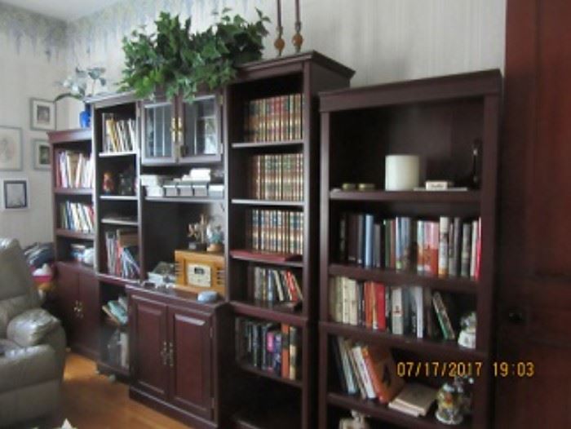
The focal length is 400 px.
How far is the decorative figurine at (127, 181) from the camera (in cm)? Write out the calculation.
Edge pixels: (129, 166), (128, 195)
Actual size ≈ 20.1 cm
Size in pixels = √((129 - 128)² + (195 - 166)²) = 29 px
Depth = focal length · actual size / size in pixels = 400 · 20.1 / 29 = 277.2 cm
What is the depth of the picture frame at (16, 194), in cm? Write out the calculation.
Edge pixels: (15, 179), (15, 209)
Actual size ≈ 24.9 cm
Size in pixels = 209 - 179 = 30 px
Depth = focal length · actual size / size in pixels = 400 · 24.9 / 30 = 332.0 cm
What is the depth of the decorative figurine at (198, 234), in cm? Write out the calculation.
Edge pixels: (201, 213), (197, 250)
Actual size ≈ 24.2 cm
Size in pixels = √((201 - 197)² + (250 - 213)²) = 37 px
Depth = focal length · actual size / size in pixels = 400 · 24.2 / 37 = 261.6 cm
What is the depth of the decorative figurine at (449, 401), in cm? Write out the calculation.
Edge pixels: (449, 383), (449, 425)
Actual size ≈ 17.0 cm
Size in pixels = 425 - 383 = 42 px
Depth = focal length · actual size / size in pixels = 400 · 17.0 / 42 = 161.9 cm
